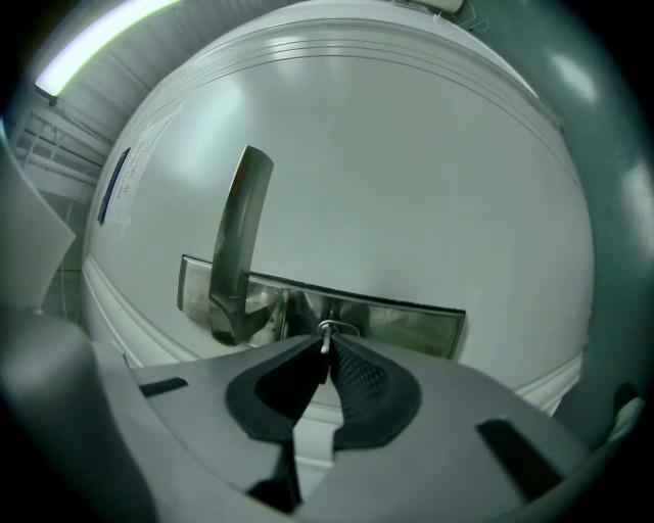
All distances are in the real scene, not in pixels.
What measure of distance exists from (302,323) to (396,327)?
82 millimetres

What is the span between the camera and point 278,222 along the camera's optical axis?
14.2 cm

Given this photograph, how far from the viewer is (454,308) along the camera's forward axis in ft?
0.400

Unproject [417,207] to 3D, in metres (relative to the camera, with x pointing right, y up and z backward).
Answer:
(0.087, 0.050, -0.134)

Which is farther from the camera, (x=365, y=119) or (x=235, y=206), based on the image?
(x=365, y=119)

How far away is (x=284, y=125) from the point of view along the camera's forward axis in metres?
0.154

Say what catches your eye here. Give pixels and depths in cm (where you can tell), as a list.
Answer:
- lever handle (236,240): 7.8 cm
- lock plate (409,321): 12.1 cm
- small metal key (325,332)

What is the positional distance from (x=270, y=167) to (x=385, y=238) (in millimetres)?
110

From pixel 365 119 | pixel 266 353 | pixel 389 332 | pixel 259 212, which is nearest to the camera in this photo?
pixel 266 353

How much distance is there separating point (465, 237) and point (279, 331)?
0.208 metres

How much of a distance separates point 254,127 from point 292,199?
0.444ft

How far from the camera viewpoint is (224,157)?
15.7 cm

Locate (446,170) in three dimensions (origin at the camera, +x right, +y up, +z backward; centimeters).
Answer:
(13.3, 10.0, -13.4)

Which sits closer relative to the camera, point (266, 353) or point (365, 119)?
point (266, 353)

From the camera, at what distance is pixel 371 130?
14.4cm

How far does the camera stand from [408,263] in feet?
0.430

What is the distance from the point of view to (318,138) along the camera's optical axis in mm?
148

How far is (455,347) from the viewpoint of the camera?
0.118 metres
